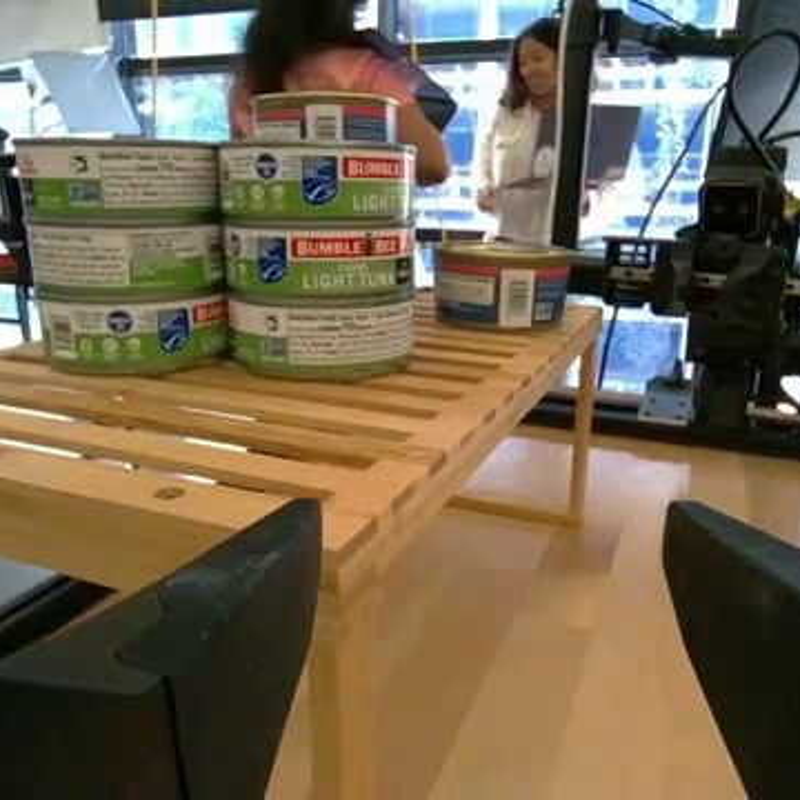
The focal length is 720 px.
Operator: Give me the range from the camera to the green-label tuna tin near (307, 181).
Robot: 11.0 inches.
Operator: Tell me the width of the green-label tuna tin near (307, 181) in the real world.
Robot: 1.2 inches.
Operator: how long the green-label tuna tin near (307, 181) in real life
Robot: 3.0 inches.
